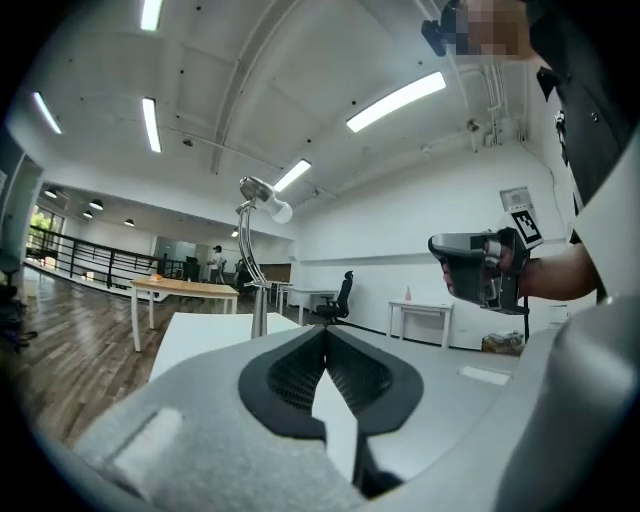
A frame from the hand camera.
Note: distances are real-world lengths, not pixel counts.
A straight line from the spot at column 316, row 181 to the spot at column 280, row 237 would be 205cm long.
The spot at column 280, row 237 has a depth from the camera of 459cm.
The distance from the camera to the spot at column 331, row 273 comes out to 365cm.
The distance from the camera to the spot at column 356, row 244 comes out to 311cm.
